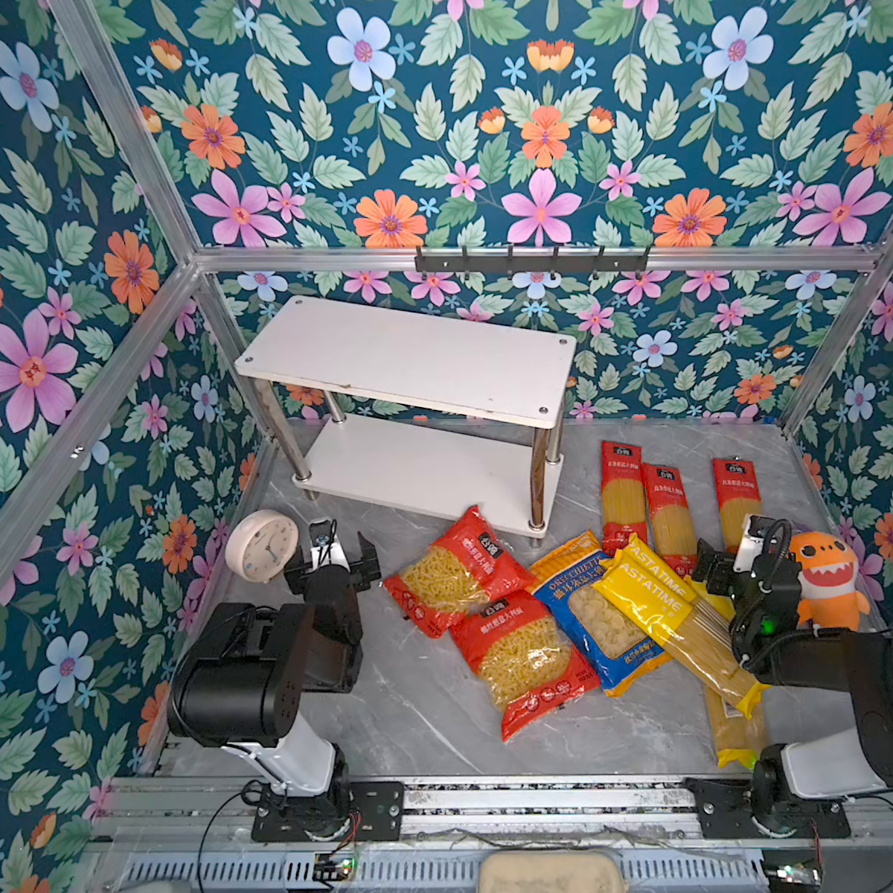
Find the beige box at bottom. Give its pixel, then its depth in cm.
(516, 870), 67.8 cm
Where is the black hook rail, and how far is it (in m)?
(466, 262), 0.939 m
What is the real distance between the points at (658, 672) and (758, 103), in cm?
85.8
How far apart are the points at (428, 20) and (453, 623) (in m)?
0.854
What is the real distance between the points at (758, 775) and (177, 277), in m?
1.151
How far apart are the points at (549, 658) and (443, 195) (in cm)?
75.7
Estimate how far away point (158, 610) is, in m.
0.902
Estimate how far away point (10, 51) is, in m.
0.625
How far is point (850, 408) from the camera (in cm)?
106.9
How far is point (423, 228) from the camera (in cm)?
92.4
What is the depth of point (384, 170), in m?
0.847
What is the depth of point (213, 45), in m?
0.725
